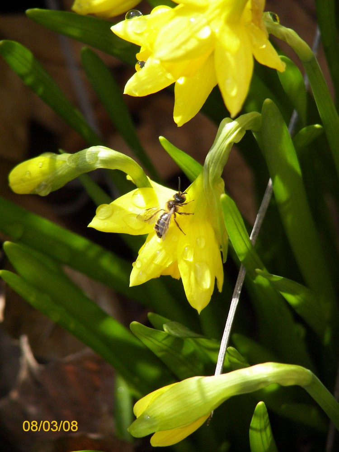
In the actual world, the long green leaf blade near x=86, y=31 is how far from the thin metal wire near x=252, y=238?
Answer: 63 millimeters
